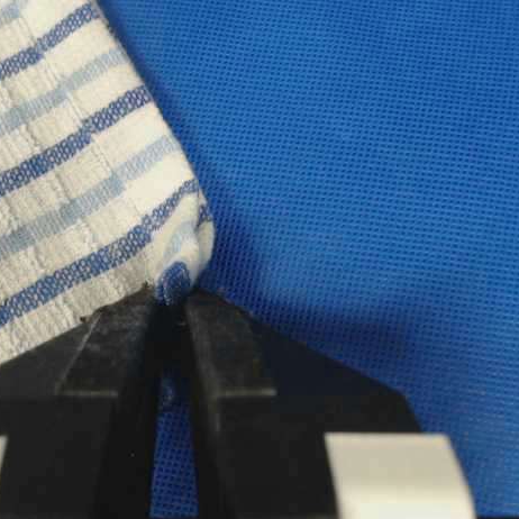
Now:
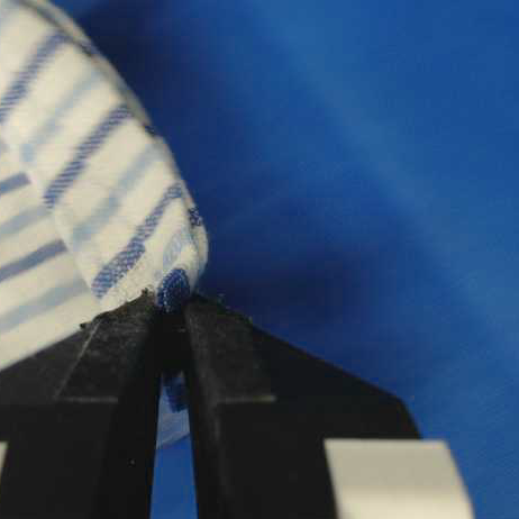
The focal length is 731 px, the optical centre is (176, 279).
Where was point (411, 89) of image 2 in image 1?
[225, 80]
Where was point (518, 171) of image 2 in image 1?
[355, 176]
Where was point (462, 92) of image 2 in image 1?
[285, 81]
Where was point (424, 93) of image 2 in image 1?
[240, 85]
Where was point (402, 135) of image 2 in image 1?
[216, 139]
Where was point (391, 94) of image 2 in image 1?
[201, 89]
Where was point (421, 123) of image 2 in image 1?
[238, 122]
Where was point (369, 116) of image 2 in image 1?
[174, 117]
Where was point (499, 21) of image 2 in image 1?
out of view
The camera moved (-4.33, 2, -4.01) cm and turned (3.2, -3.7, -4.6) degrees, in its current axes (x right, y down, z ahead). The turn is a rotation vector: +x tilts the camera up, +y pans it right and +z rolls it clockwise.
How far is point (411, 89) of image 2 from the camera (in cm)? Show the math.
Match in image 1: (225, 80)
Lens distortion: small
Corrected for the turn = (225, 80) rotated by (-3.2, 3.7, 4.6) degrees = (286, 128)
Parallax in x = 286 − 411 = -125 px
Pixels from centre = 286 − 176 = 110 px
Depth = (focal length × move right − pixels from centre × move ahead) / parallax = (731 × (-4.33) − 110 × (-4.01)) / (-125) = (-3165.23 − (-441.1)) / (-125) = -2724.13 / (-125) = 21.8 cm
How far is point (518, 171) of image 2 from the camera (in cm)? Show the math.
Match in image 1: (355, 176)
Lens distortion: small
Corrected for the turn = (355, 176) rotated by (-3.2, 3.7, 4.6) degrees = (411, 233)
Parallax in x = 411 − 518 = -107 px
Pixels from centre = 411 − 176 = 235 px
Depth = (focal length × move right − pixels from centre × move ahead) / parallax = (731 × (-4.33) − 235 × (-4.01)) / (-107) = (-3165.23 − (-942.35)) / (-107) = -2222.88 / (-107) = 20.8 cm
